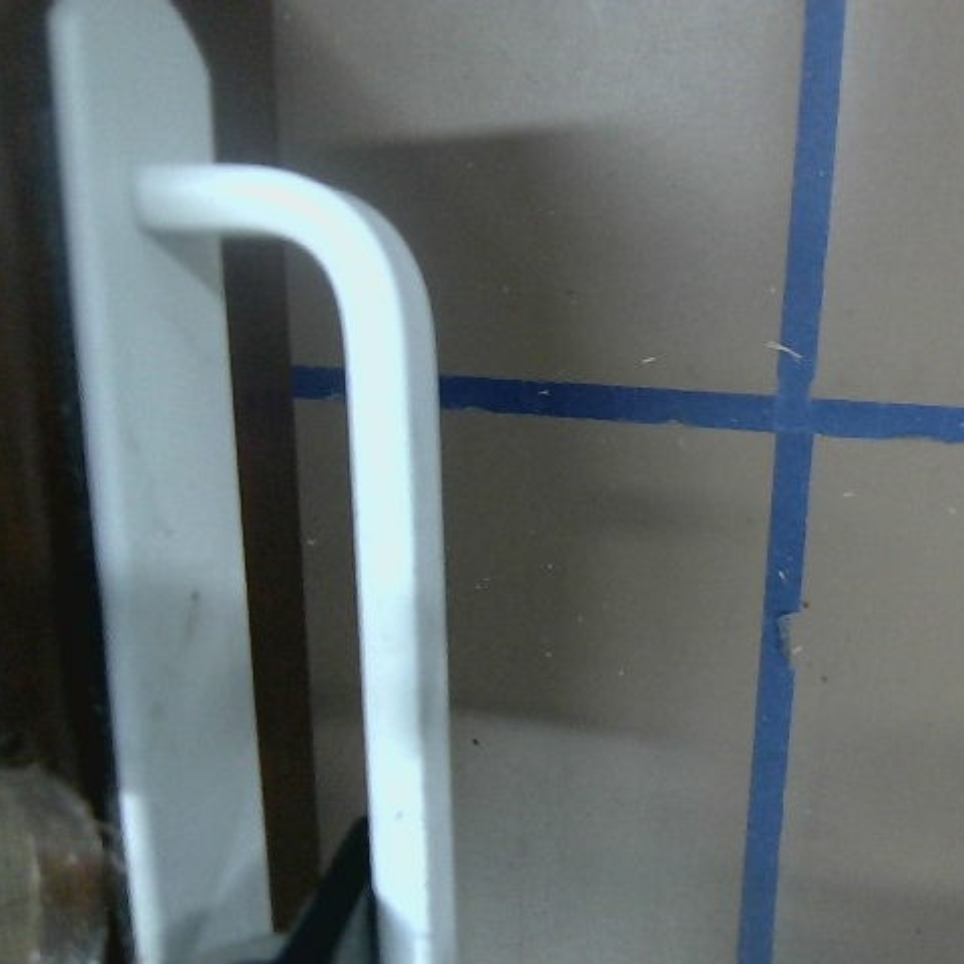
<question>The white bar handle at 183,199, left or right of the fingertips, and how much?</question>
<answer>Left by 0.074 m.</answer>
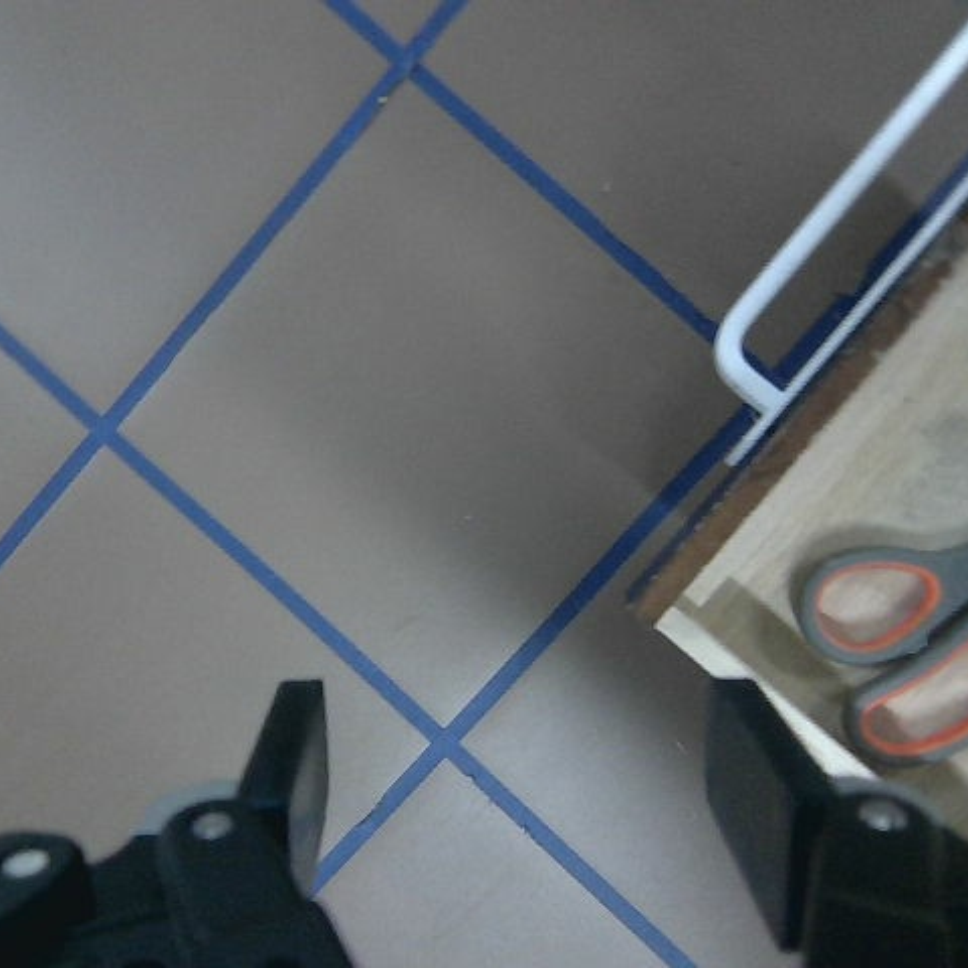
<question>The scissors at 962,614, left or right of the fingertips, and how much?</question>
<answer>Right by 0.166 m.</answer>
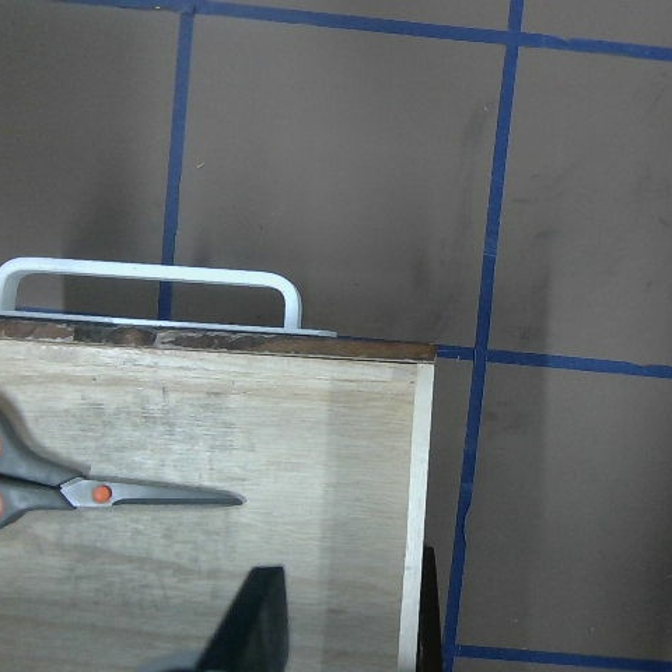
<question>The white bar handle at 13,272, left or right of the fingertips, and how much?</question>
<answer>Left by 0.238 m.</answer>
